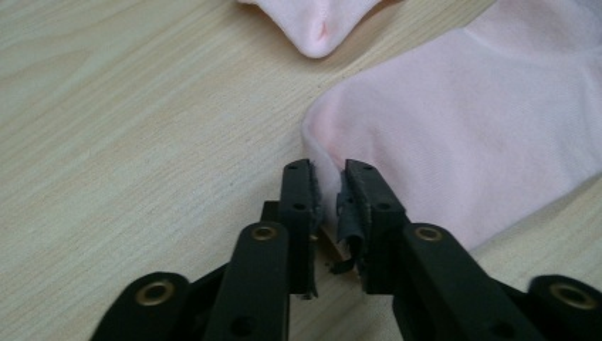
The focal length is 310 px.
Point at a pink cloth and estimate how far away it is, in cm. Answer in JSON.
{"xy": [470, 117], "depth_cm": 10.5}
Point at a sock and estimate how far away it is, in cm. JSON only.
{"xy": [317, 23], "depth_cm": 13.8}
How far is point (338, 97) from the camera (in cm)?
11.1
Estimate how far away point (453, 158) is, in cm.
9.9
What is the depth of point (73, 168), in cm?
12.5
